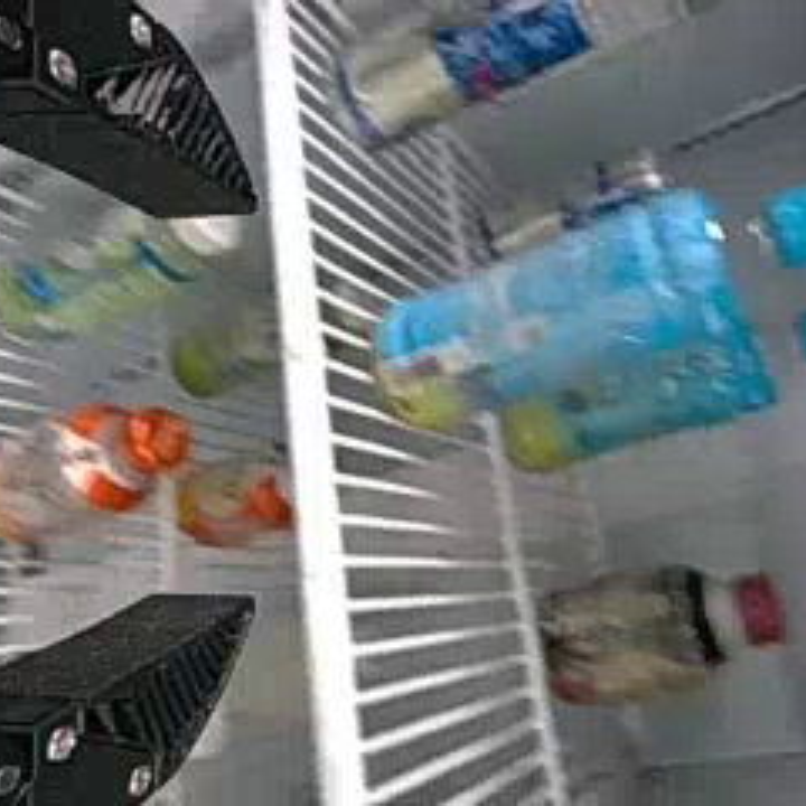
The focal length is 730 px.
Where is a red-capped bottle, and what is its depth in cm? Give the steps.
Location: (656, 636)
Edges: (545, 652), (784, 612)
Apparent size = √((784 − 545)² + (652 − 612)²) = 242 px
True size ≈ 12.8 cm
Depth = focal length × true size ÷ apparent size = 730 × 12.8 ÷ 242 = 38.6 cm
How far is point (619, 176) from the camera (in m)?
0.466
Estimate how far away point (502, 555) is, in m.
0.419
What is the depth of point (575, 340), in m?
0.306
